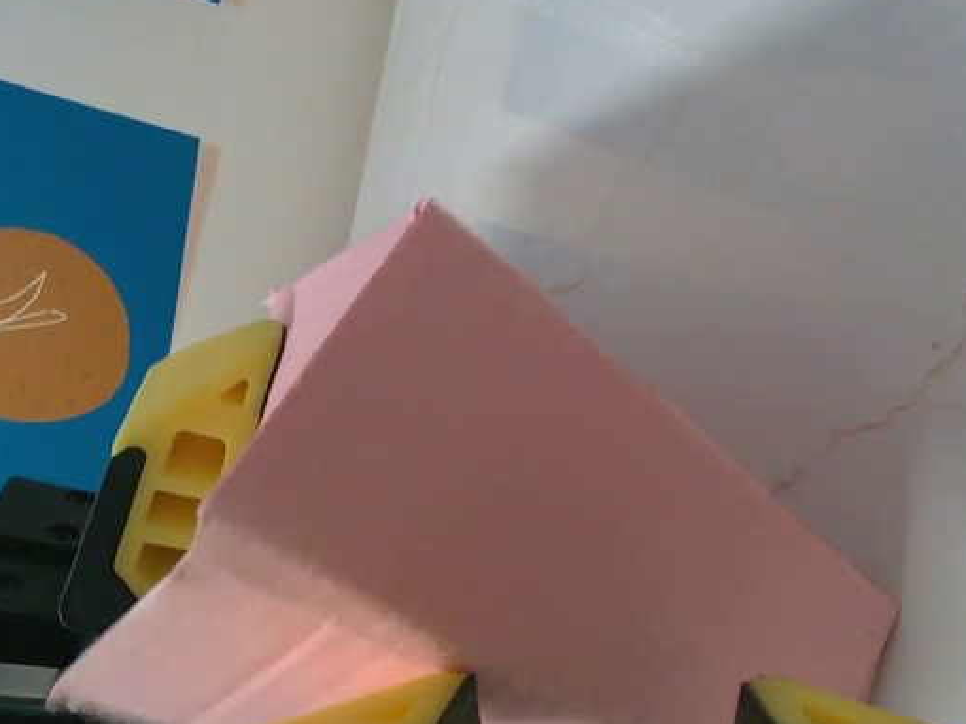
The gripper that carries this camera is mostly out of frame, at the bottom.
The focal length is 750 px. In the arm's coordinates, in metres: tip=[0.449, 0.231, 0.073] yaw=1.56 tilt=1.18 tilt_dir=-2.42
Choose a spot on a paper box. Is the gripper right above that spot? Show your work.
Paper box: pixel (526, 503)
Where the gripper would land: (606, 709)
Offset right in the image ≈ 0.004 m
Offset up in the image ≈ 0.025 m
Image right, in the arm's axes = (cos(yaw), sin(yaw)) = (cos(1.56), sin(1.56)) = (0.011, 1.000)
Image up, in the arm's axes = (-sin(yaw), cos(yaw)) = (-1.000, 0.011)
Move = offset right × image right + offset up × image up = 0.004 × (0.011, 1.000) + 0.025 × (-1.000, 0.011) = (-0.025, 0.004) m
New position = tip + move = (0.449, 0.231) + (-0.025, 0.004) = (0.424, 0.235) m
Length of the move = √((-0.025)² + 0.004²) = 0.025 m
Lined up (within 0.02 m)? 0.025 ≥ 0.02, so no
